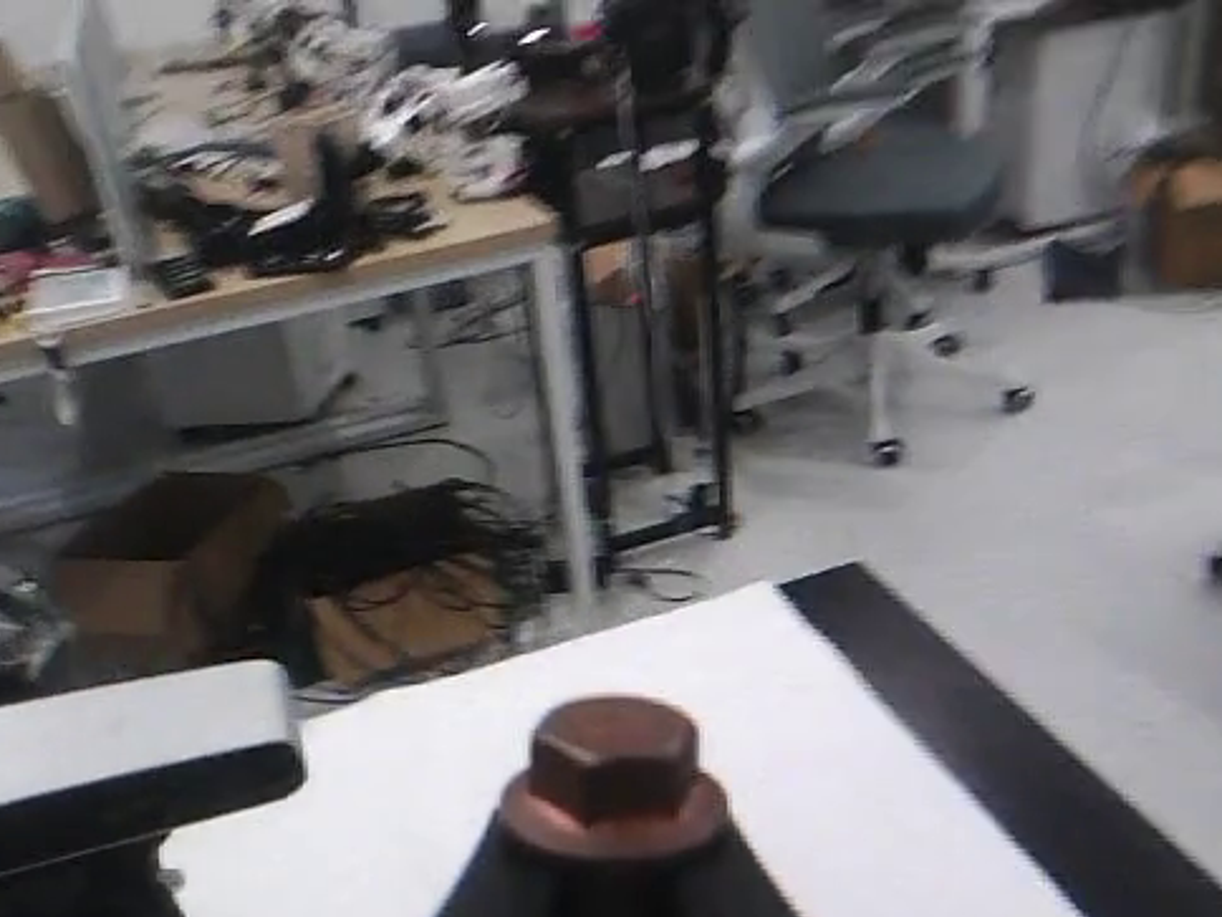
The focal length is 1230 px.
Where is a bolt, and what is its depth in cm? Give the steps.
Pixel: (614, 759)
Edge pixels: (531, 761), (698, 761)
Span in the image = 698 - 531 = 167 px
Actual span ≈ 1.4 cm
Distance = focal length * actual span / span in the image = 1230 * 1.4 / 167 = 10.3 cm
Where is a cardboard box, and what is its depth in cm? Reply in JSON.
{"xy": [152, 579], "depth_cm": 204.2}
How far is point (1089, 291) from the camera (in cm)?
348.2
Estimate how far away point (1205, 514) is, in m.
2.392
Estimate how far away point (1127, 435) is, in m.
2.714
